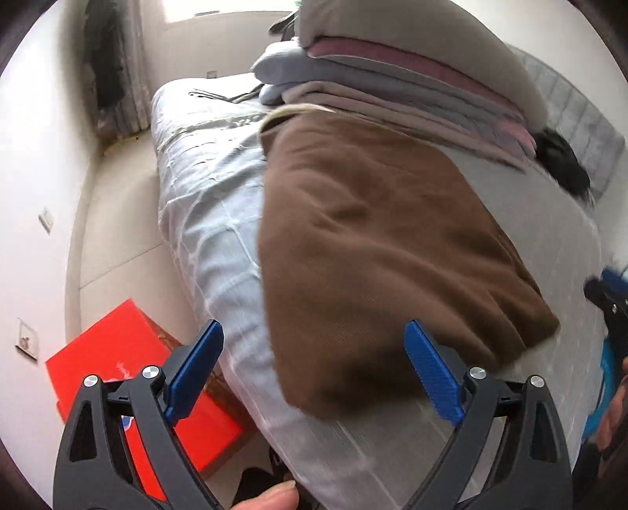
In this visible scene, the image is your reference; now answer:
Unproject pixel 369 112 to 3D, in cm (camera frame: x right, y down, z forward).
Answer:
(14.6, -37.5, 53.5)

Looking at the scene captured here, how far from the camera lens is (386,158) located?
26.1cm

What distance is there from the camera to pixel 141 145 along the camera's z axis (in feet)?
4.642

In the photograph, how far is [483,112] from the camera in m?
0.516

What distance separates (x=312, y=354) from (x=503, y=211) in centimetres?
55.0

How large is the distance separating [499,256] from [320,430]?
0.239 metres

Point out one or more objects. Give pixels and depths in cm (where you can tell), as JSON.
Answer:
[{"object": "folded brown garment", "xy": [376, 251], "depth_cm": 16.9}, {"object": "red box", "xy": [171, 426]}]

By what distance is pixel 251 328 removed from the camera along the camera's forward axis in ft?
0.761

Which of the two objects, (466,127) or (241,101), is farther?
(241,101)

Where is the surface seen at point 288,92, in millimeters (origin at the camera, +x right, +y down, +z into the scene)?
(-67, -454, 555)

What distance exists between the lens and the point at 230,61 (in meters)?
1.637

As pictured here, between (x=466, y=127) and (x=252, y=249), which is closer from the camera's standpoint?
(x=252, y=249)

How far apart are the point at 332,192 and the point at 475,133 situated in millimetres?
683

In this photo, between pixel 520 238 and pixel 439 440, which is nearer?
pixel 439 440

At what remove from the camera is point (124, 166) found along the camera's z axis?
124.3 centimetres

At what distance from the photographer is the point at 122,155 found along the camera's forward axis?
1338mm

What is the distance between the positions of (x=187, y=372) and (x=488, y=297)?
0.206m

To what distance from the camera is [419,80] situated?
0.482m
